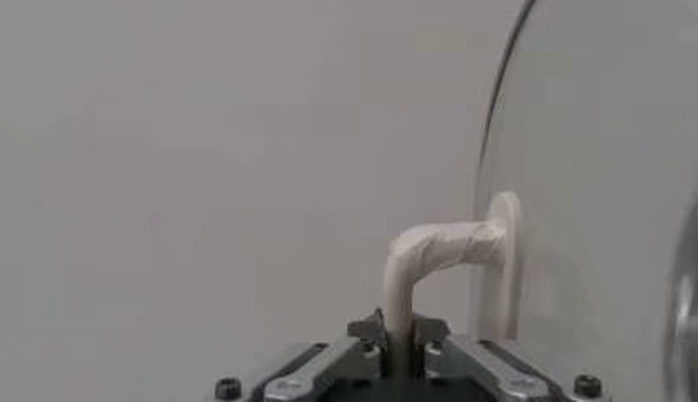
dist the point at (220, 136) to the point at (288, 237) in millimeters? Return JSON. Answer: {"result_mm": 106}
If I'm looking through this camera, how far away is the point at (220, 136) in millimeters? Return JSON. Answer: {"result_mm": 478}
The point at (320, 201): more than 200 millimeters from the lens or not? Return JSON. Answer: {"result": true}
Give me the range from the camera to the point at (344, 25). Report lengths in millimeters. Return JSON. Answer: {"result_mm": 479}
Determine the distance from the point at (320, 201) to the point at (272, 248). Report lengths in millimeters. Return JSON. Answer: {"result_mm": 59}
